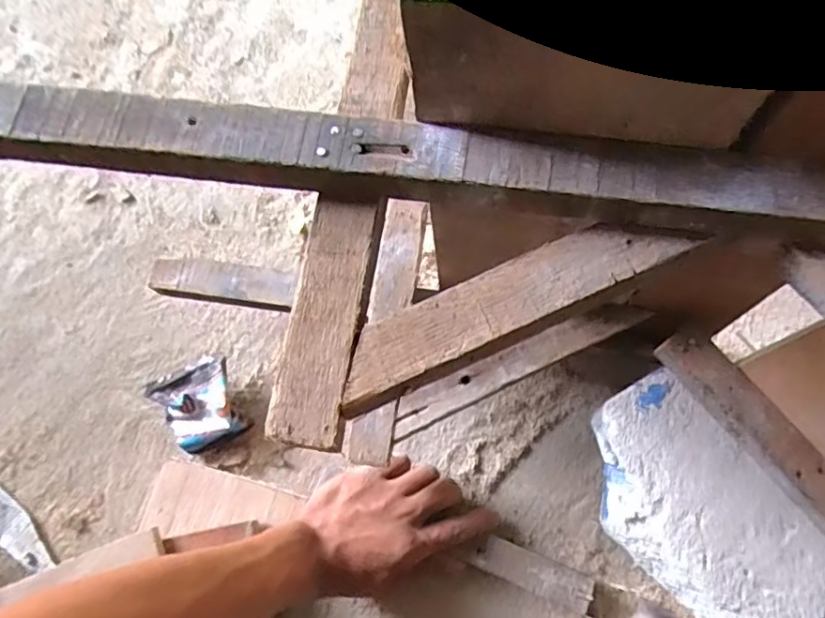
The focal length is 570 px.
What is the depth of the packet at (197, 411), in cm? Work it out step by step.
Edge pixels: (146, 398), (225, 360)
True size ≈ 7.6 cm
Size in the image = sqrt((225 - 146)^2 + (398 - 360)^2) = 88 px
Distance from the camera = focal length * true size / size in the image = 570 * 7.6 / 88 = 49.2 cm
